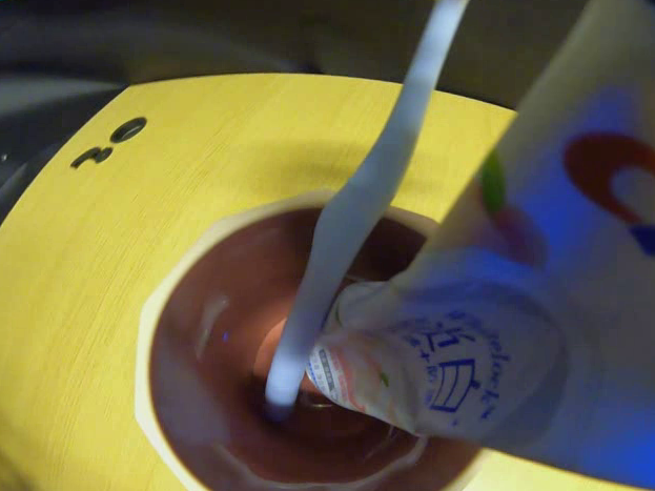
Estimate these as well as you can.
For point (119, 307) versus point (59, 215), the deeper object is point (59, 215).
A straight line from point (119, 307) to point (36, 227) would be 22 cm long.
Point (125, 116) is at a depth of 39 cm.
Seen from the camera, point (169, 479) lies at a depth of 15 cm.
The distance between the camera and point (69, 151) comes out to 37 cm.
